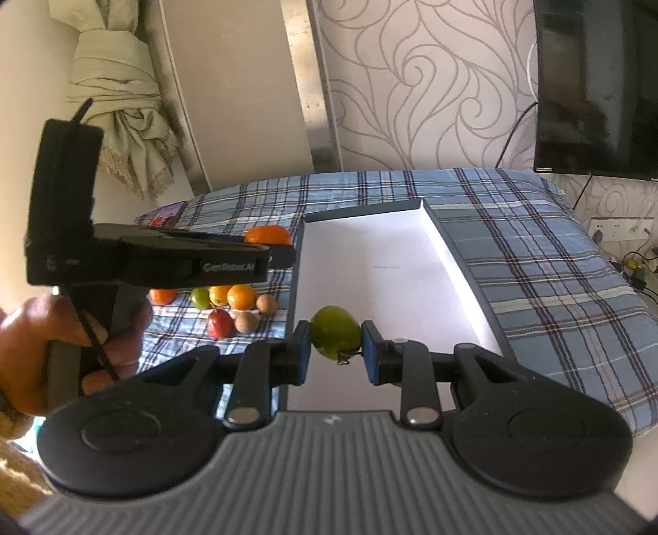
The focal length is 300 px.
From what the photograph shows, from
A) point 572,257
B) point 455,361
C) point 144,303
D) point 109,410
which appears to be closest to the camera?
point 109,410

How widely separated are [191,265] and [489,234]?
14.97 inches

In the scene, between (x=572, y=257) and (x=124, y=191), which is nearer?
(x=572, y=257)

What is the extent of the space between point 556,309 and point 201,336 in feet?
1.285

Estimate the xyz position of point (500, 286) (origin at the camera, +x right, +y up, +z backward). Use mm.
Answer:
(187, -37, -306)

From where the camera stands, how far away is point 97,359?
0.126 m

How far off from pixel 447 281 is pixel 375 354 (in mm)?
253

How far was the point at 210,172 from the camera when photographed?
71.1 centimetres

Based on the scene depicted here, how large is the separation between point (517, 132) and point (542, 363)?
0.595 metres

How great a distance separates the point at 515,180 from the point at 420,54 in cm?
32.9

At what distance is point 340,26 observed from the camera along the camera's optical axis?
0.516 metres

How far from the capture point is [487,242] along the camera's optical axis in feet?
1.219

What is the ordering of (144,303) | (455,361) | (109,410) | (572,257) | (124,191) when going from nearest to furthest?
1. (109,410)
2. (455,361)
3. (144,303)
4. (572,257)
5. (124,191)

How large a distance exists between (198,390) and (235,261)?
9.2 cm

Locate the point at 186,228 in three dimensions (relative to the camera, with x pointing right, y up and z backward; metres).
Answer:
(-0.289, 0.048, -0.554)

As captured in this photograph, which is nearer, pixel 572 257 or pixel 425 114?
pixel 572 257

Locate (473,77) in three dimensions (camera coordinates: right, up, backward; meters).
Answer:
(0.307, 0.384, -0.540)

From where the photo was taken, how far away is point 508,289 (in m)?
0.300

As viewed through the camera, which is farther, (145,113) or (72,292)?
(145,113)

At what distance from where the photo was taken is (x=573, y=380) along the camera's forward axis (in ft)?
0.613

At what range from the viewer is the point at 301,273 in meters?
0.350

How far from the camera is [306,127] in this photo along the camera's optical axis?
24.40 inches

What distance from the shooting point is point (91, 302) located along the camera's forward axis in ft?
0.380
